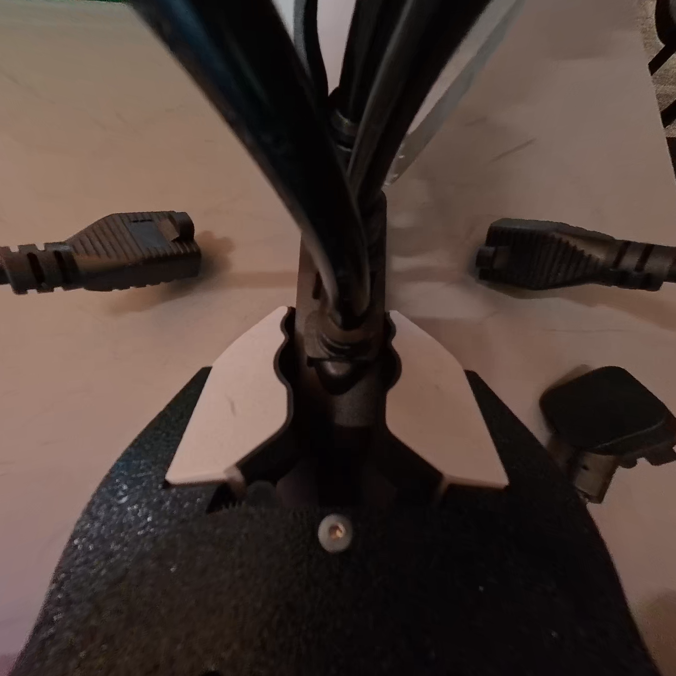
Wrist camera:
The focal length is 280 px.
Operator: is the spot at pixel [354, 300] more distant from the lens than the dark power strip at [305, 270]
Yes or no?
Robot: No.
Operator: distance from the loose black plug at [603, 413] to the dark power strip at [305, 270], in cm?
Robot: 13.3 cm.
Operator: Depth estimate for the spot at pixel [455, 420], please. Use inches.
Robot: 2.9 in.
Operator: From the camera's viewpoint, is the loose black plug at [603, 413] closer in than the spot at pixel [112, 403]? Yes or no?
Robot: Yes.
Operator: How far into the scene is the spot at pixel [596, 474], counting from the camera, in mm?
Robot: 111 mm.
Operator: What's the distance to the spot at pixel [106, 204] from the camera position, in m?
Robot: 0.159 m.
